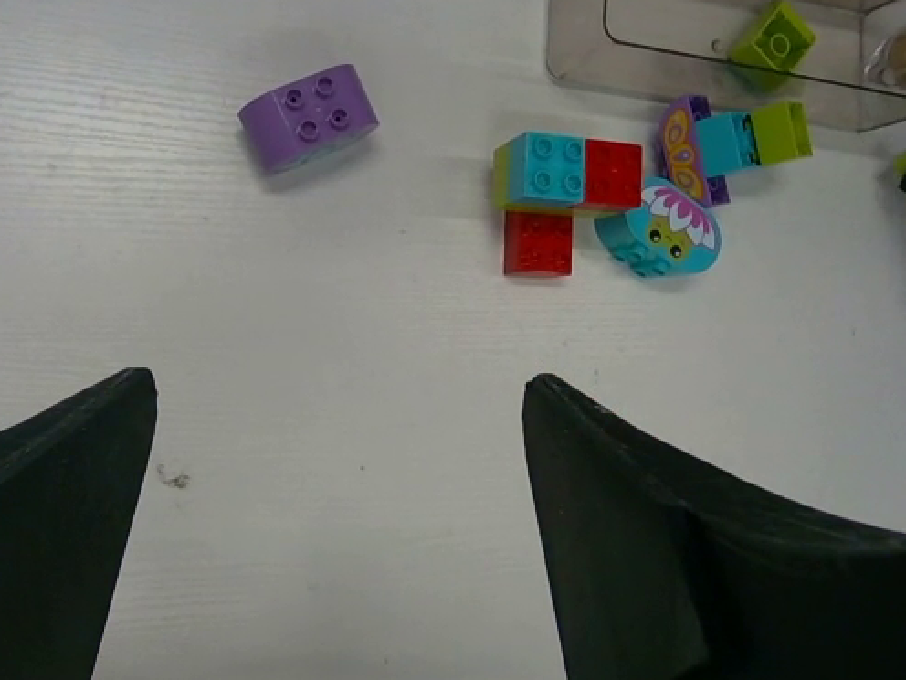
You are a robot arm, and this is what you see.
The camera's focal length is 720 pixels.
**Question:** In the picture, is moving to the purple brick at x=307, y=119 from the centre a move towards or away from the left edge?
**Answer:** Towards.

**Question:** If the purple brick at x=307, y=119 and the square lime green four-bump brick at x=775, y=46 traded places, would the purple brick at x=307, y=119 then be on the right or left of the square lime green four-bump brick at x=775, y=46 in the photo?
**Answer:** Right.

